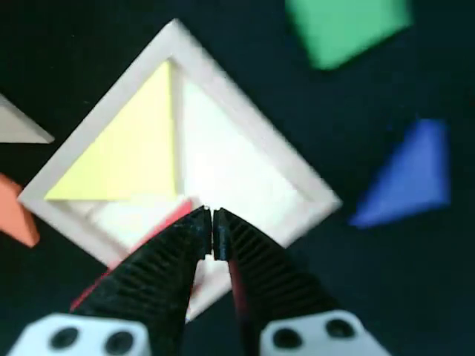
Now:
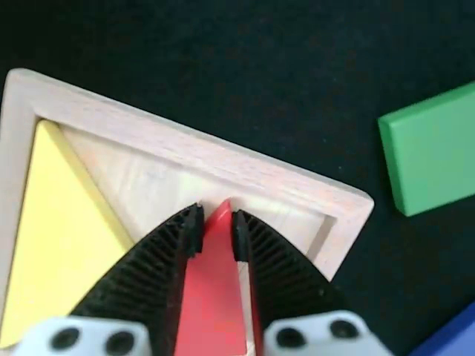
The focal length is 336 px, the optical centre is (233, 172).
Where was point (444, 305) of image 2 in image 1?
[386, 148]
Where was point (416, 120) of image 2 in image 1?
out of view
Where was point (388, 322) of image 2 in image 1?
[343, 171]
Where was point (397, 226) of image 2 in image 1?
[323, 84]
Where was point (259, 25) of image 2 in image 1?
out of view
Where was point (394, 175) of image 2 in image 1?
[303, 38]
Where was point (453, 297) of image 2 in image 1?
[391, 139]
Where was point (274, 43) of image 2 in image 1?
out of view
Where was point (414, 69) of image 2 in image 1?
out of view
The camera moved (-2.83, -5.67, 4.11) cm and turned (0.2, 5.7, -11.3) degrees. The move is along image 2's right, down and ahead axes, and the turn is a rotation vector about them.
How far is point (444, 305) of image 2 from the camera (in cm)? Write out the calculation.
Same point in image 1: (386, 148)
Lens distortion: small
Corrected for the turn = (386, 148) rotated by (-0.2, -5.7, 11.3) degrees = (349, 176)
Disparity in y = 176 - 305 = -129 px
Pixels from centre = 176 - 172 = 4 px
Depth = (focal length * move down - pixels from centre * move ahead) / disparity = (336 * (-5.67) - 4 * 4.11) / (-129) = (-1905.12 - 16.44) / (-129) = -1921.56 / (-129) = 14.9 cm
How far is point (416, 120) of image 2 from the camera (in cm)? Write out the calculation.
Same point in image 1: out of view, so can't triangulate
Depth ~ 11.0 cm
